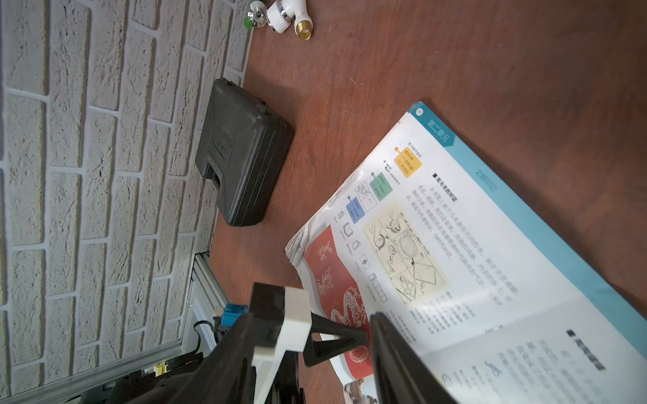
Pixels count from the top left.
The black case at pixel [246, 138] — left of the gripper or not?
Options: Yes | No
Yes
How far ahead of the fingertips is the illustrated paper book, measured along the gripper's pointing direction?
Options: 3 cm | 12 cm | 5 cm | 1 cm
12 cm
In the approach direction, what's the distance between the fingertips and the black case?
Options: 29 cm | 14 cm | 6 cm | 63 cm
29 cm
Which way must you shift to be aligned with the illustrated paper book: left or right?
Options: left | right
right
